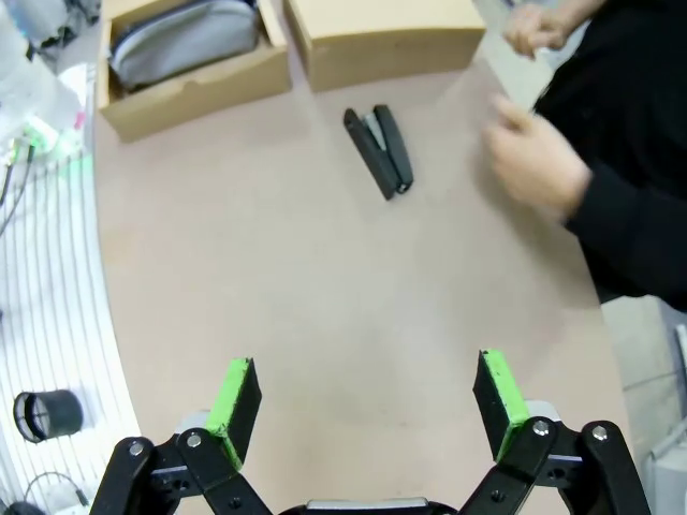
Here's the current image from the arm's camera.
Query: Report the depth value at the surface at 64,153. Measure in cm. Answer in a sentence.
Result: I'd estimate 59.5 cm.
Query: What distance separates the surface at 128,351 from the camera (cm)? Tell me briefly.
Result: Approximately 40.6 cm.
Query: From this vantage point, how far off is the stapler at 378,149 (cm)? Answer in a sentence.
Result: It's 44.9 cm away.
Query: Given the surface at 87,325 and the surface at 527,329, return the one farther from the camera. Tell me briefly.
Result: The surface at 87,325, I'd say.
